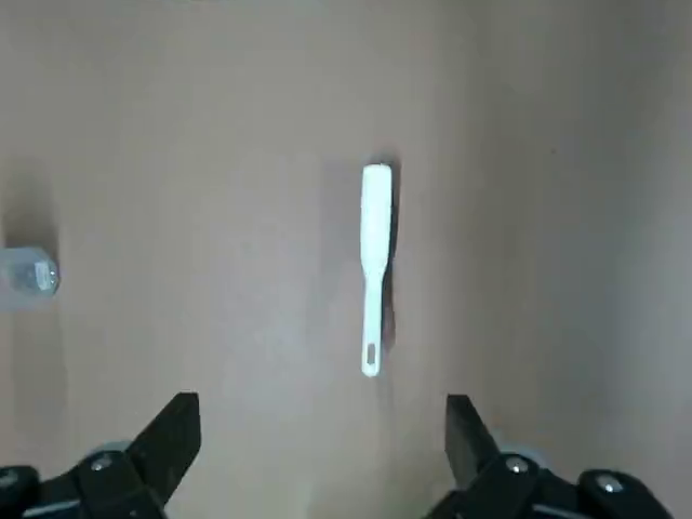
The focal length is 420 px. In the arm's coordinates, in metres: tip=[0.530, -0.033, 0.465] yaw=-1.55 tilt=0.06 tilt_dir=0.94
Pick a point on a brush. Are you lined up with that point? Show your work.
Brush: pixel (373, 265)
Going straight down, the gripper lands at: (363, 271)
Offset right in the image: about 0.014 m
Offset up in the image: about 0.015 m
Image right, in the arm's axes = (cos(yaw), sin(yaw)) = (cos(-1.55), sin(-1.55)) = (0.021, -1.000)
Image up, in the arm's axes = (-sin(yaw), cos(yaw)) = (1.000, 0.021)
Move = offset right * image right + offset up * image up = 0.014 * (0.021, -1.000) + 0.015 * (1.000, 0.021) = (0.015, -0.014) m
Target = tip + move = (0.530, -0.033) + (0.015, -0.014) = (0.545, -0.047) m
Length of the move = sqrt(0.015^2 + (-0.014)^2) = 0.021 m
Lined up (within 0.02 m)? 0.021 >= 0.02, so no
